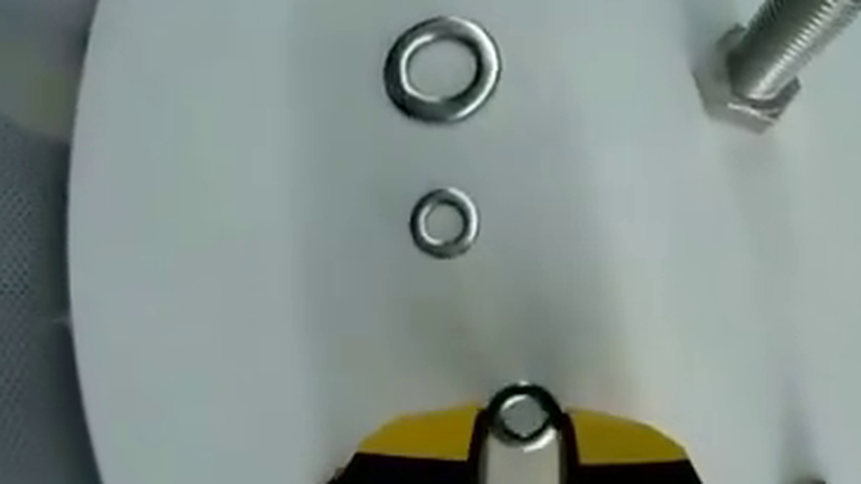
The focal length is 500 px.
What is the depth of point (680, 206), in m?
0.13
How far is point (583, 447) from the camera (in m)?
0.09
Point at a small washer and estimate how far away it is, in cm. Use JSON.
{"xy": [447, 197], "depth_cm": 13.8}
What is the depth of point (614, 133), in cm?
14.0
